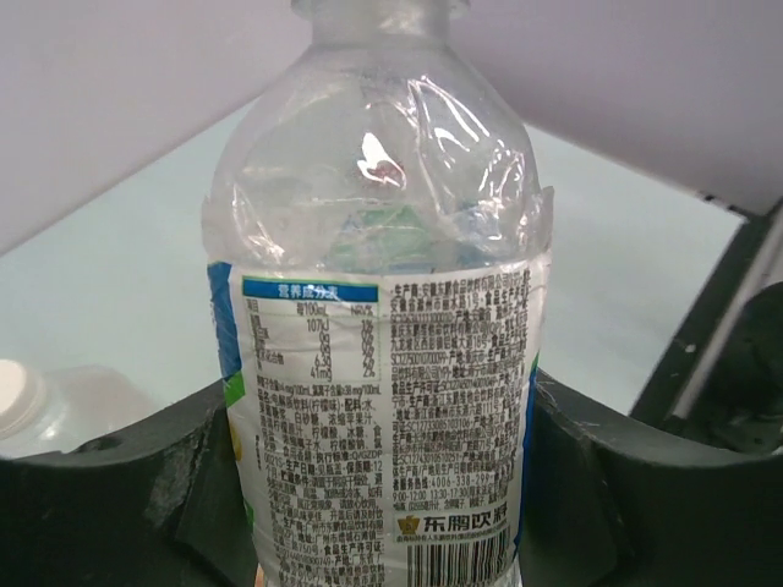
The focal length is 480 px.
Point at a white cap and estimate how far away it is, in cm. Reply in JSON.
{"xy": [22, 388], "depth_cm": 24.6}
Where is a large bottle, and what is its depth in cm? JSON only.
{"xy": [398, 369], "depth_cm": 8.0}
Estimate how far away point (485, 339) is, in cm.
8.0
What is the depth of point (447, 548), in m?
0.088
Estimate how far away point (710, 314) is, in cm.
50.2
